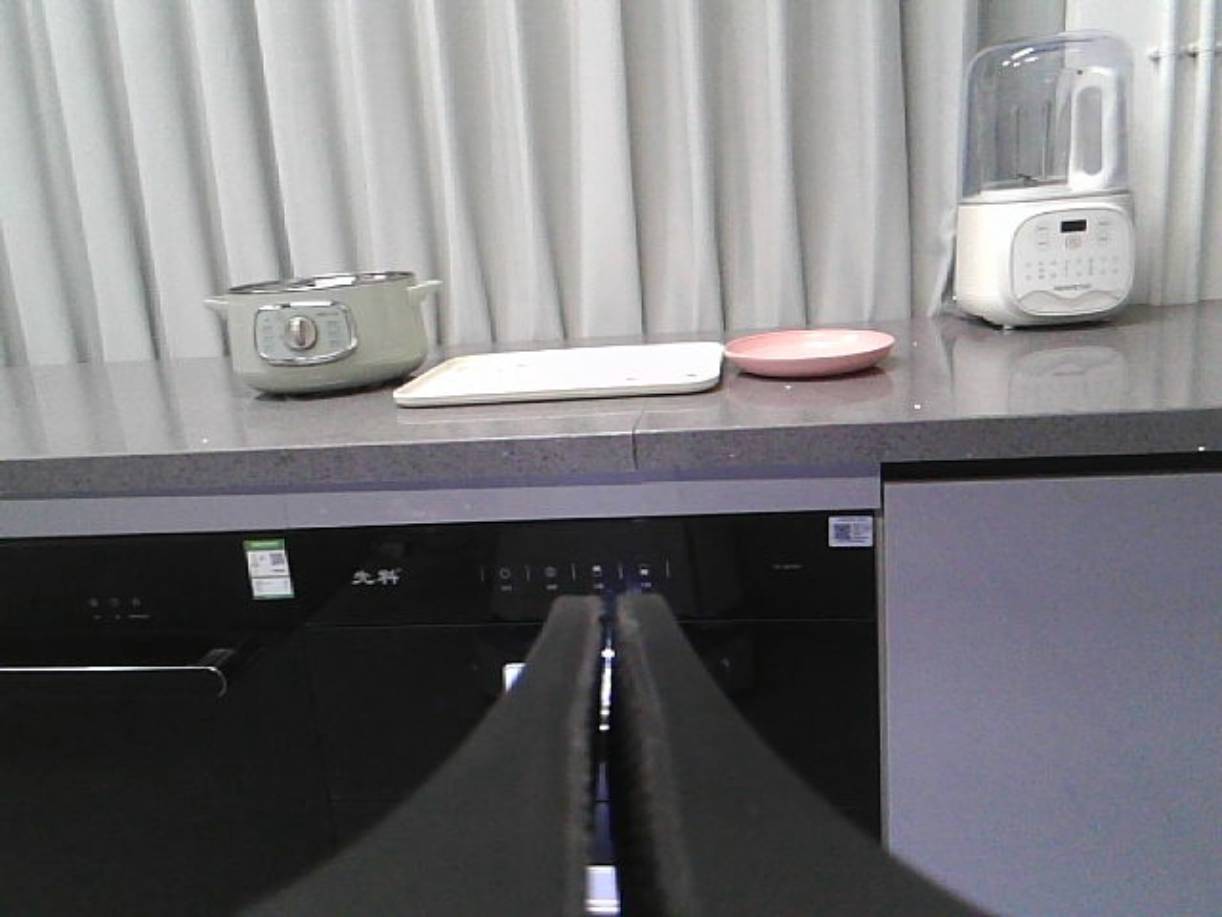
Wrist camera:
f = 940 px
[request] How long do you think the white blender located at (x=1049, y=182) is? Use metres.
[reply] I'd say 0.36 m.
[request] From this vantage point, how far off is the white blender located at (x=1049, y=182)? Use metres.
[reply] I'd estimate 1.26 m.
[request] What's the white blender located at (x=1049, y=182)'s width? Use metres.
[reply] Somewhere near 0.21 m.
